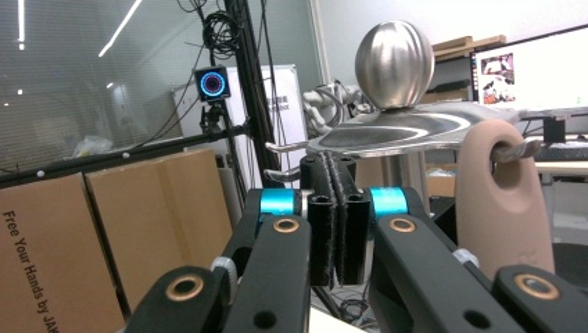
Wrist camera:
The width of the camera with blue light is 5 inches.
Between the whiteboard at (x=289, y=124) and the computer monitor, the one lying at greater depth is the whiteboard.
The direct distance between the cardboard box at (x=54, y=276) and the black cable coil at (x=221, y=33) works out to 57 inches.
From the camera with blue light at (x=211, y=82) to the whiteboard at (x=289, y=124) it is 50 inches.
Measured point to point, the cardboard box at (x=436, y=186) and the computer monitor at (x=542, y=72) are 48 inches apart.
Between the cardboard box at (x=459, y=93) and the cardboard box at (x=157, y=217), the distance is 103 inches.
